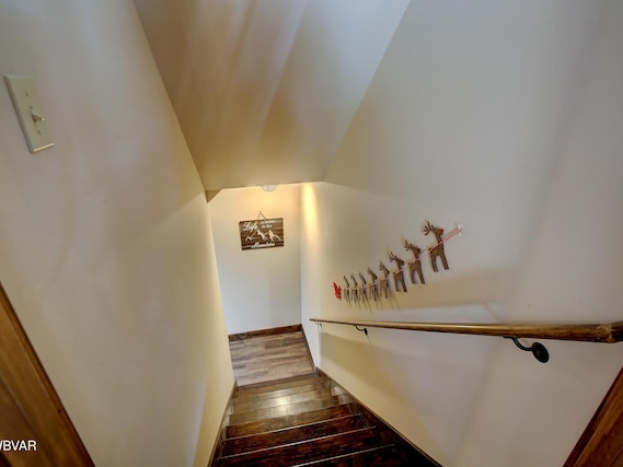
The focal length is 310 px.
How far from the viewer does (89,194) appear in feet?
2.44

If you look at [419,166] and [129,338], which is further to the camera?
[419,166]

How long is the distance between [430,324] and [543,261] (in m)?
0.48

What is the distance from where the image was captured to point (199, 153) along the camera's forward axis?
2.16 meters

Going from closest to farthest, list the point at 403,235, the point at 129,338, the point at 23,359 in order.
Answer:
the point at 23,359
the point at 129,338
the point at 403,235

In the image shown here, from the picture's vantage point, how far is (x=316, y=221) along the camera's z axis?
11.1 feet

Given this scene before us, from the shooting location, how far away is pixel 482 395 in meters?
1.04

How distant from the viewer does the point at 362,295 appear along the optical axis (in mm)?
2133

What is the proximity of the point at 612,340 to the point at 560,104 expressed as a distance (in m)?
0.46

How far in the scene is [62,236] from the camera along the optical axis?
618 millimetres

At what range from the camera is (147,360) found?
1.02 meters

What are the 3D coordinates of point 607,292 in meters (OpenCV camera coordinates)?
(0.57, 0.11, 0.63)

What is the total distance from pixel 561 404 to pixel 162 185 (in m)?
1.56

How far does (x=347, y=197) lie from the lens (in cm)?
220

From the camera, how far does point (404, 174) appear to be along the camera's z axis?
1.35 meters

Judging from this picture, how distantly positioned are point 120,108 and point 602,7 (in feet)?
3.98

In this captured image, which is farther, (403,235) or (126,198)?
(403,235)

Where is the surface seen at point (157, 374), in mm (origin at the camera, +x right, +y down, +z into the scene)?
(-556, 507, 1099)

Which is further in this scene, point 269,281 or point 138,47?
point 269,281

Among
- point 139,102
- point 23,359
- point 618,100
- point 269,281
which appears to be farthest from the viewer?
point 269,281

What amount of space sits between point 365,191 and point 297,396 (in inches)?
90.0

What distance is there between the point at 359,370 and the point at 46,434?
84.3 inches

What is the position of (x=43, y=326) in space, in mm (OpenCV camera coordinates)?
(-481, 167, 538)
